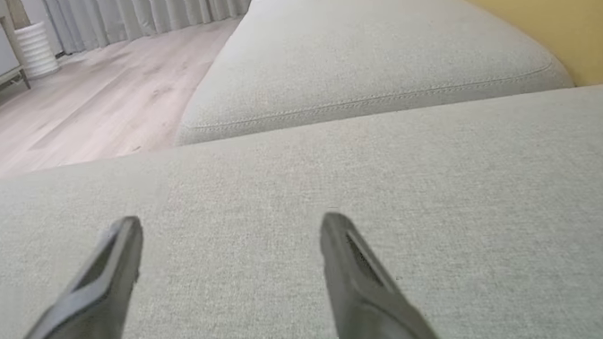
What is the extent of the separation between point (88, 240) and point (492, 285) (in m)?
0.267

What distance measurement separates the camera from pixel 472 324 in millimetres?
216

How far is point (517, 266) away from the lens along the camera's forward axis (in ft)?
0.801

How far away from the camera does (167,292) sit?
0.831 ft

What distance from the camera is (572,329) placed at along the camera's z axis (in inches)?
8.24

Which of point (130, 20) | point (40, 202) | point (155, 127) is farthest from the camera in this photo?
point (130, 20)

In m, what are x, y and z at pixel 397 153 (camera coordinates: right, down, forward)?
(0.073, -0.012, 0.365)

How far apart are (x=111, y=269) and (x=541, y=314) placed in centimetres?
20.4

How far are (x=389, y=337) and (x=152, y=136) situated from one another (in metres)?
1.636

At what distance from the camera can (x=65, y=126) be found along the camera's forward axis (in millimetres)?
1933

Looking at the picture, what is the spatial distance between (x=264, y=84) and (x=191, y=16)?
3.404m

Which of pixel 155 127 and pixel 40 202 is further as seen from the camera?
pixel 155 127

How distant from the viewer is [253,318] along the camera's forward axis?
0.754 feet

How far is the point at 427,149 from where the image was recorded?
0.367 metres

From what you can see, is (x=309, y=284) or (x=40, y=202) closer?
(x=309, y=284)

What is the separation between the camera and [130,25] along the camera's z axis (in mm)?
3790

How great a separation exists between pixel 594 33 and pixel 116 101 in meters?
1.995

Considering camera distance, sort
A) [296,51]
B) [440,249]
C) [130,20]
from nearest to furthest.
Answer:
[440,249], [296,51], [130,20]

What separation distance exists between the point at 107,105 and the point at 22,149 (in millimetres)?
479

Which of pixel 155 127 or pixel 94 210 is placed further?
pixel 155 127

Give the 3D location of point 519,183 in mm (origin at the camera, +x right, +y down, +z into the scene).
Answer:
(137, 10, 307)

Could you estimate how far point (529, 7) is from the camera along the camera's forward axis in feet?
2.557

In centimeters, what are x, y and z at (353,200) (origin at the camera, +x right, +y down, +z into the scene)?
(3.4, 2.1, 31.1)
